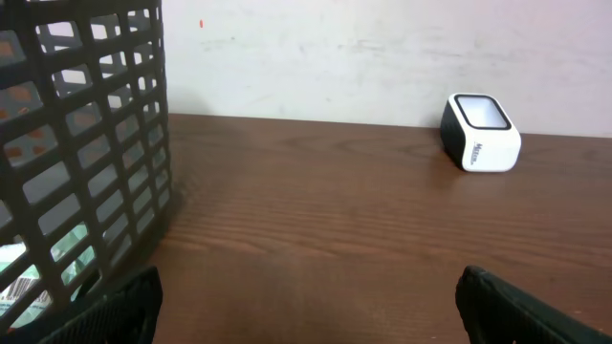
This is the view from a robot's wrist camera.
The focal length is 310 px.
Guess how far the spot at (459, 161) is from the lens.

48.1 centimetres.

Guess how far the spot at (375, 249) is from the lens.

33.1 centimetres.

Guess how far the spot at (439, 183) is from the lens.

44.4 centimetres.

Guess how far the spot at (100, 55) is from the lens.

18.7 centimetres.

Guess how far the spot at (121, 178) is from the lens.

23.0 centimetres.

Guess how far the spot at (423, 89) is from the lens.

57.3 centimetres.

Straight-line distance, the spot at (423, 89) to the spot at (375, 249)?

36.6 centimetres.

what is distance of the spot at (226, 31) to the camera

53.0 centimetres.

